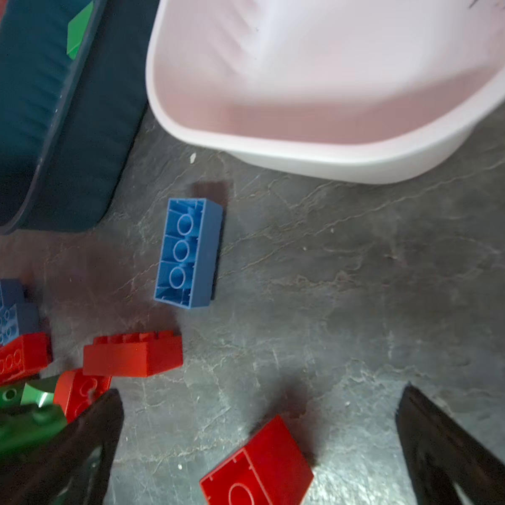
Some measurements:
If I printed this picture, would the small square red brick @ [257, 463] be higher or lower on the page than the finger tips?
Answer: Lower.
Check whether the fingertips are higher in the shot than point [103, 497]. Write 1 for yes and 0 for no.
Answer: 1.
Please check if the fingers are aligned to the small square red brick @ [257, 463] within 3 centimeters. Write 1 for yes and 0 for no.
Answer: 0
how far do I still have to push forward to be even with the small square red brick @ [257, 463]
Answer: 0.9 centimeters.
